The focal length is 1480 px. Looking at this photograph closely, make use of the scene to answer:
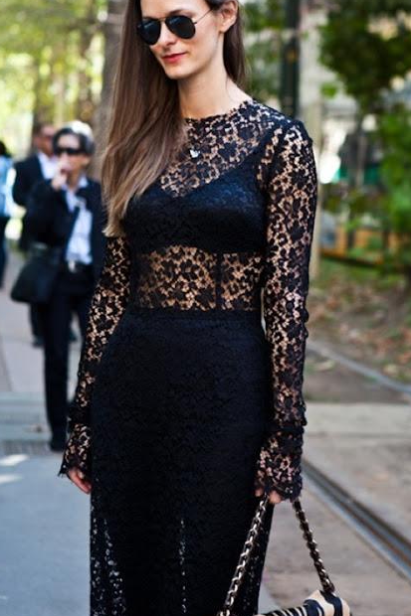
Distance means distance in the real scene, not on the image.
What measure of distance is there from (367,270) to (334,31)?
6.11 metres

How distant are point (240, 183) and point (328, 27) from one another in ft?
44.2

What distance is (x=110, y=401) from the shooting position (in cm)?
328

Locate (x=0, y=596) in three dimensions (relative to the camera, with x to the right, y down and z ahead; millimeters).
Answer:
(-761, 1073, 5483)

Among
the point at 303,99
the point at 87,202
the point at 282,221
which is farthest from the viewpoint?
the point at 303,99

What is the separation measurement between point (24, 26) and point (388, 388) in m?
26.3

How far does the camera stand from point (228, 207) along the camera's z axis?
313 cm

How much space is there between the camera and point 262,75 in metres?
22.8

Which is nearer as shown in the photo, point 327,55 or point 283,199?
point 283,199

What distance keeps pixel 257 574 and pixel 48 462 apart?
16.1 ft

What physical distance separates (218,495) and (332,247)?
72.0ft

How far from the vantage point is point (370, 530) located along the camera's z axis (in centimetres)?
689

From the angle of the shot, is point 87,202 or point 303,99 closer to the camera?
point 87,202

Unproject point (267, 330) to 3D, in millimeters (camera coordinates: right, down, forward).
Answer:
(133, 48, 3185)

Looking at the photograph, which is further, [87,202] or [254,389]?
[87,202]

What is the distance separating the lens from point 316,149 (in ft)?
67.2

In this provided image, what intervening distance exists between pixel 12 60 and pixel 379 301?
3566 cm

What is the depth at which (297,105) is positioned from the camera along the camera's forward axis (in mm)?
17958

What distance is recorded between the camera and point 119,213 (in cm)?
325

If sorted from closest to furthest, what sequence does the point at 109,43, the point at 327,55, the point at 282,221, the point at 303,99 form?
the point at 282,221
the point at 327,55
the point at 109,43
the point at 303,99

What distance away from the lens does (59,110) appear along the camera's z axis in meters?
45.8

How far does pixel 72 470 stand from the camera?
343 centimetres

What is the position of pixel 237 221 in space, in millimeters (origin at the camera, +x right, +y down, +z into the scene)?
(68, -185, 3135)
